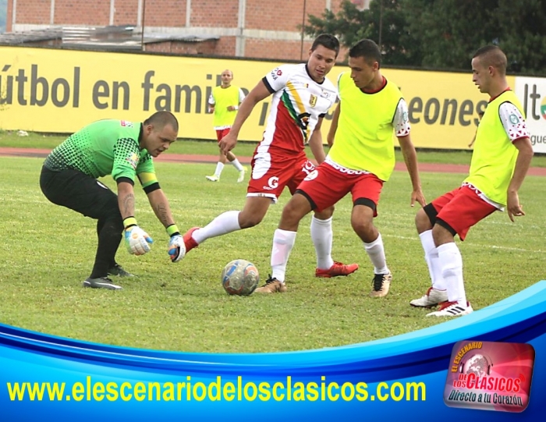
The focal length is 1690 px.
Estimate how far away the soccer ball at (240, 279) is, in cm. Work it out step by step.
Edges: (221, 277), (259, 277)
Actual size ~ 29.3 cm
Size in the image = 259 - 221 = 38 px
Distance = focal length * actual size / size in the image = 1690 * 29.3 / 38 = 1303.1 cm
